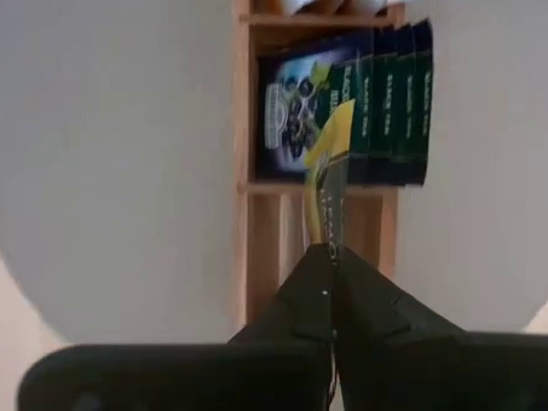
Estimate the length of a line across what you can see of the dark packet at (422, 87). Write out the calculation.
True size ~ 6.5 cm
Edge pixels: (421, 184), (423, 21)
Size in pixels = sqrt((423 - 421)**2 + (184 - 21)**2) = 163 px
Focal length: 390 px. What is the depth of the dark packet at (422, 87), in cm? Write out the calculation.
Depth = focal length * true size / size in pixels = 390 * 6.5 / 163 = 15.6 cm
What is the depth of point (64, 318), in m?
0.23
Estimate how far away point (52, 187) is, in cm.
23.1
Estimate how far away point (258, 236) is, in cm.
21.9
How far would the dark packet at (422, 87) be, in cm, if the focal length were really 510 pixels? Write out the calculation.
Depth = focal length * true size / size in pixels = 510 * 6.5 / 163 = 20.3 cm
